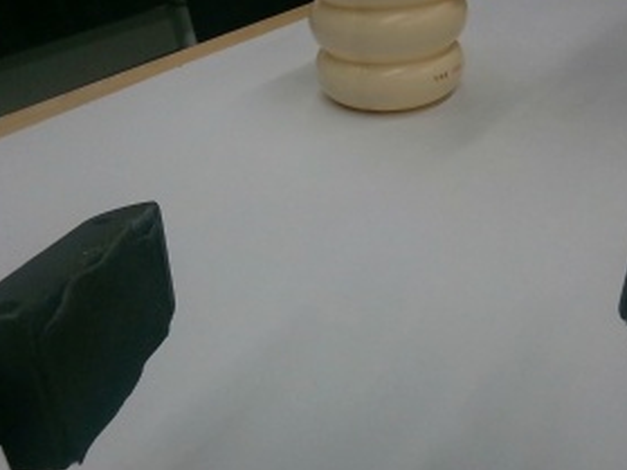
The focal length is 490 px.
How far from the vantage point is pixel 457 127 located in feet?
0.991

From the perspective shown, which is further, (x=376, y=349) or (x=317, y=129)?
(x=317, y=129)

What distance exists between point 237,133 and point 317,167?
76 mm

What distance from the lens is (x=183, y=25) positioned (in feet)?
5.874

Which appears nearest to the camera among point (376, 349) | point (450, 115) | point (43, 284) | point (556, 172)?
point (43, 284)

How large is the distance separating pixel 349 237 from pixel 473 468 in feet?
0.388

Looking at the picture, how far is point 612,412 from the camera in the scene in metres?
0.143

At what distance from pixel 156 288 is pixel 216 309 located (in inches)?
4.90

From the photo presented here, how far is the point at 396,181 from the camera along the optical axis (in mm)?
262

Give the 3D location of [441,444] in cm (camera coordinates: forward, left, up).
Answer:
(14.5, -3.9, -6.4)

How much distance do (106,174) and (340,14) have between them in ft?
0.558

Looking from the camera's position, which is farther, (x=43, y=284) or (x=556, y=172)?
(x=556, y=172)

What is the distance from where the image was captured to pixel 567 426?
0.142 metres

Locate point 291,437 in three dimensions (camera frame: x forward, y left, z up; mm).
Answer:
(155, 7, -64)

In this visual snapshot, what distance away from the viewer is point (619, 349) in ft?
0.525

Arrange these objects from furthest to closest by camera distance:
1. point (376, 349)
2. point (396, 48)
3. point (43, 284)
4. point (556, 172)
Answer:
point (396, 48)
point (556, 172)
point (376, 349)
point (43, 284)

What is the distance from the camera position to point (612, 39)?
388mm

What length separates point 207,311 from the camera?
8.04 inches

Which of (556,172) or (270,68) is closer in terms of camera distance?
(556,172)

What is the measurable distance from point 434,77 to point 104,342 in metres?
0.284

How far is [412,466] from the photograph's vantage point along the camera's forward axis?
141 mm

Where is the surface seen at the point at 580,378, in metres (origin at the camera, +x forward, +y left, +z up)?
(0.154, -0.090, -0.048)

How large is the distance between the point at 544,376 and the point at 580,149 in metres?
0.162
